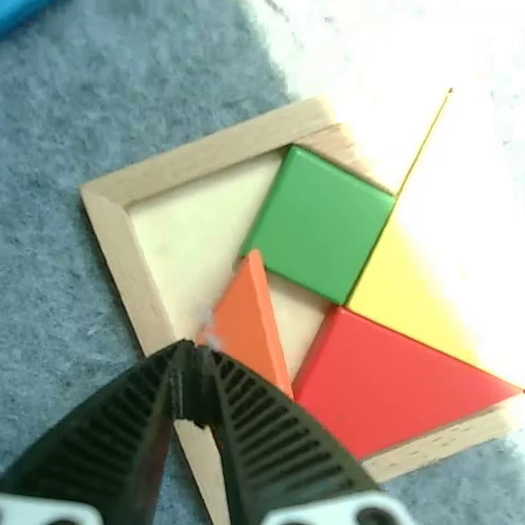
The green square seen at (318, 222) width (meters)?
0.036 m.
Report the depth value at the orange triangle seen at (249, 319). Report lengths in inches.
5.6 in.
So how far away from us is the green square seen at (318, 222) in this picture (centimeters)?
14.6 cm.
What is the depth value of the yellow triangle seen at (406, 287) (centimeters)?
15.1 cm.
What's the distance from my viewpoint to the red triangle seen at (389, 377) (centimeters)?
15.4 cm.
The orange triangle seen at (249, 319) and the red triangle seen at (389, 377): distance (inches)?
2.0 in.
